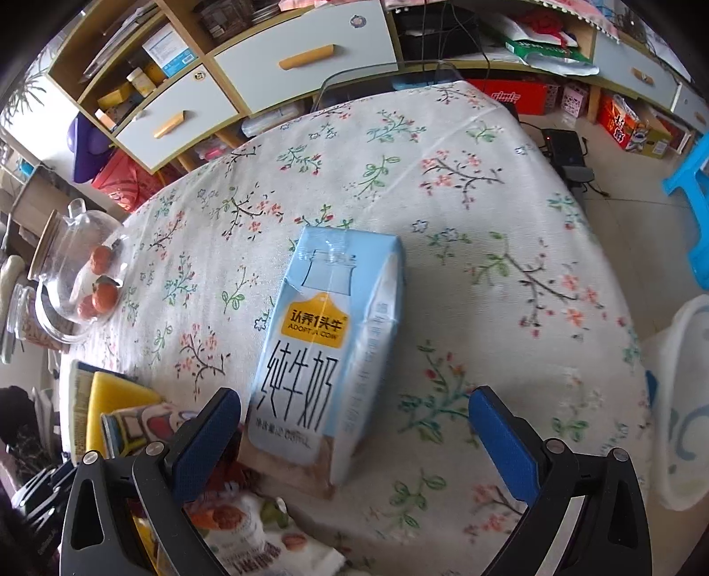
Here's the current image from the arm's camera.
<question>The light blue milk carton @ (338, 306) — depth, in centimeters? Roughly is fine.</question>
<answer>About 11 cm.</answer>
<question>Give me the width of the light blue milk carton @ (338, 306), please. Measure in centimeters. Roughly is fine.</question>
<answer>Around 5 cm, I'd say.</answer>
